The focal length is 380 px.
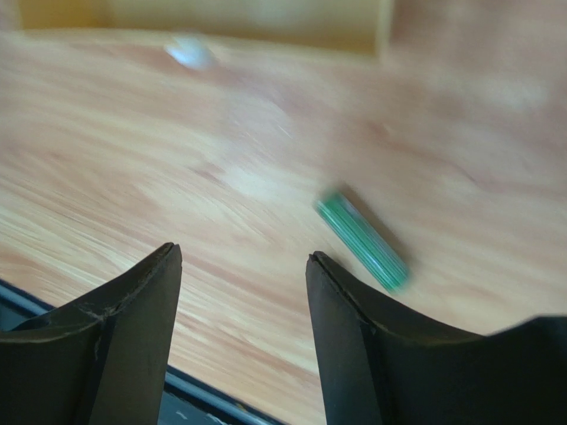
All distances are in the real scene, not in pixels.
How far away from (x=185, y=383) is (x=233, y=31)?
308mm

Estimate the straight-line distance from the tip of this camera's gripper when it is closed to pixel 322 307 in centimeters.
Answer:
4.6

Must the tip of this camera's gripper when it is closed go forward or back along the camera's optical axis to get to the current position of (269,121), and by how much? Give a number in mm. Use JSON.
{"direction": "forward", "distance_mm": 80}

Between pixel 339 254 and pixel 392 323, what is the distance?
0.569 feet

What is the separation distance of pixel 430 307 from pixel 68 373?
23.1 cm

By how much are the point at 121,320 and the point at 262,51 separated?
178 mm

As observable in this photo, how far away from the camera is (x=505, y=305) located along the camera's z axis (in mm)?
232

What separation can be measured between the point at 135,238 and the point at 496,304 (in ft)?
0.832

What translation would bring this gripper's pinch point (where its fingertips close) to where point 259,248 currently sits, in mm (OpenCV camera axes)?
(-1, 9, 119)

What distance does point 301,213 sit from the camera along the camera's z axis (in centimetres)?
24.7

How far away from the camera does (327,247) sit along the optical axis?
0.251 metres

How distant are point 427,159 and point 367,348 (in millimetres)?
161

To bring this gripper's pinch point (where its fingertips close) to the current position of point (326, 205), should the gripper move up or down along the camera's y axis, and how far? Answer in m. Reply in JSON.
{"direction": "up", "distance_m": 0.021}

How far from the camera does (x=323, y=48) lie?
204 mm

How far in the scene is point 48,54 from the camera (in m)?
0.253

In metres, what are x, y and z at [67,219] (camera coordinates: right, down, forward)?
(-0.189, 0.007, 0.314)

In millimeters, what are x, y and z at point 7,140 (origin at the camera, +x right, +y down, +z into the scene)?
(-234, -62, 298)

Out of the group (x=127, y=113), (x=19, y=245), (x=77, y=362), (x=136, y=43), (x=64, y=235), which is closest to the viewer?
(x=77, y=362)

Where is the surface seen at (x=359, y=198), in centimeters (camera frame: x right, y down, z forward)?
(4.4, -0.9, 23.2)

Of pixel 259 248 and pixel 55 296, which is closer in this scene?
pixel 259 248

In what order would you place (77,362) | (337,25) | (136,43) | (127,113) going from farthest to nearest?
(127,113) → (136,43) → (337,25) → (77,362)

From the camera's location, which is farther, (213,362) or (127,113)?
(213,362)

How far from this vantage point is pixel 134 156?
0.267m

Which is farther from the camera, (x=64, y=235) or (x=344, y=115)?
(x=64, y=235)

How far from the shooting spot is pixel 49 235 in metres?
0.329

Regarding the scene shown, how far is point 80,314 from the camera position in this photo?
0.250 ft

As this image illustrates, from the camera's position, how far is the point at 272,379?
0.314m
